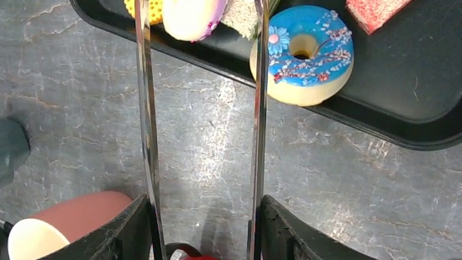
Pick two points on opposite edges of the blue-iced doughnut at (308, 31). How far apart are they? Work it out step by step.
Physical size ≈ 6.6 cm
Edge pixels: (310, 6), (310, 105)
Apparent size = 105 - 6 = 99 px
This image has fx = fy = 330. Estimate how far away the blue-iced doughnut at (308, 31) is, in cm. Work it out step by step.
Distance from the camera = focal length × physical size / apparent size = 330 × 6.6 / 99 = 22.0 cm
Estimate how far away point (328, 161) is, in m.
0.268
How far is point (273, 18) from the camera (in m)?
0.223
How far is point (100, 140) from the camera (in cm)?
34.7
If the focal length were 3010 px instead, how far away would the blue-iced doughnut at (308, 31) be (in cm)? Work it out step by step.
Distance from the camera = focal length × physical size / apparent size = 3010 × 6.6 / 99 = 200.7 cm
